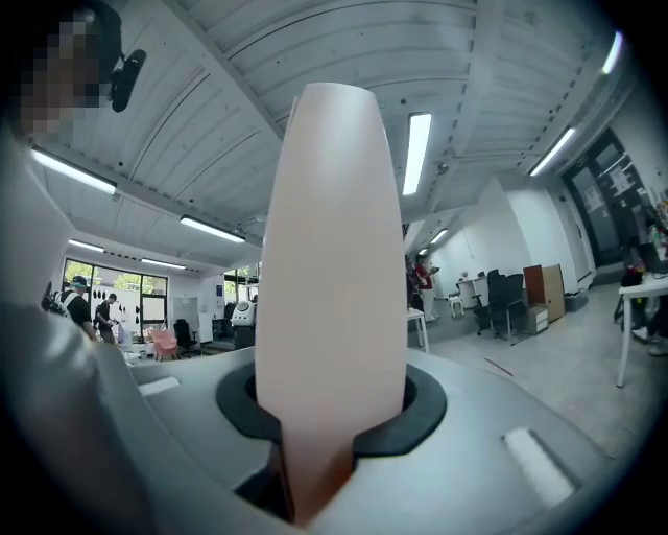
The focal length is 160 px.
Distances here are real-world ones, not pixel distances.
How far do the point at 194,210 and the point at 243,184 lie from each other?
1131mm

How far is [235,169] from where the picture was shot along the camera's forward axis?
1.646m

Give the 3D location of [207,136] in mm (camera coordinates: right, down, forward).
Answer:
(-1291, -1266, 1104)

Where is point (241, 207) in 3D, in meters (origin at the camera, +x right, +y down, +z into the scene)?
(-1.551, -0.890, 2.390)

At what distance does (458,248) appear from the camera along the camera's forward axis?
396.2cm

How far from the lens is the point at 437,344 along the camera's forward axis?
253.5 centimetres

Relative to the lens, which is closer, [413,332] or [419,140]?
[419,140]

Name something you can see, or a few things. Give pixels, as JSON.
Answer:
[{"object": "folder", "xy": [332, 283]}]

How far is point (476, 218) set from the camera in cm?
297.1

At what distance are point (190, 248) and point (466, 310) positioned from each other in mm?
7168

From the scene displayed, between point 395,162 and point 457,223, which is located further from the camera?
point 457,223

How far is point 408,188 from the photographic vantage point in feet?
6.259

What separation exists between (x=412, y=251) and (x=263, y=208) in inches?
187.14

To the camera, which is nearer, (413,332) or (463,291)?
(413,332)

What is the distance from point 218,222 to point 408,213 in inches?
155.38

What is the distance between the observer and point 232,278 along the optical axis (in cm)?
581.4

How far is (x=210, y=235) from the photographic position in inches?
116.75

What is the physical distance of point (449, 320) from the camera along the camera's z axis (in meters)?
2.956
